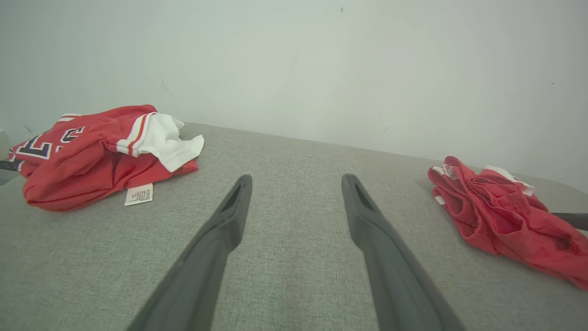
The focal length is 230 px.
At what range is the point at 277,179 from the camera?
0.306 m

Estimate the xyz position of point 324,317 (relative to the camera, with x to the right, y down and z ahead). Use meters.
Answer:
(0.023, 0.111, 0.173)

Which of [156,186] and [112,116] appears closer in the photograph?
[156,186]

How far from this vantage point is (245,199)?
0.097 m

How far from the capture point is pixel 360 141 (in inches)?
24.74

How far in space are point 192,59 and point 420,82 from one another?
564mm

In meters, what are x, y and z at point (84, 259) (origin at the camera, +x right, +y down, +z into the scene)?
(-0.180, 0.072, 0.183)

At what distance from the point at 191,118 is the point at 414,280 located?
26.29 inches

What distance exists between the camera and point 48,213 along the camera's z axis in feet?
0.704

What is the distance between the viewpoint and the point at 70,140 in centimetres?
22.9

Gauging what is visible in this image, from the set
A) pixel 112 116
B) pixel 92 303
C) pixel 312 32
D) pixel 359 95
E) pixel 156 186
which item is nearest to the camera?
pixel 92 303

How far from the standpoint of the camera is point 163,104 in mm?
598

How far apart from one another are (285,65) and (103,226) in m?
0.485

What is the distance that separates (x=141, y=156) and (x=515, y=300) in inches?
16.43

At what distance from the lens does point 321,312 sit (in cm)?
17.6

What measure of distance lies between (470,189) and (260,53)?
1.642 ft

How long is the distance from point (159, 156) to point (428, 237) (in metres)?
0.316

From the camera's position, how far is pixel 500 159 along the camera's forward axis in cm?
63.6

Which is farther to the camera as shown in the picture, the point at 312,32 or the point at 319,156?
the point at 312,32

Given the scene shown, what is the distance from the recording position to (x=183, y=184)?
0.272m

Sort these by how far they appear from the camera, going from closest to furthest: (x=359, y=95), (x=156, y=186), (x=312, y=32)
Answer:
1. (x=156, y=186)
2. (x=312, y=32)
3. (x=359, y=95)

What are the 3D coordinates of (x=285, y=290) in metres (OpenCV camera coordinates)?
(-0.008, 0.096, 0.185)
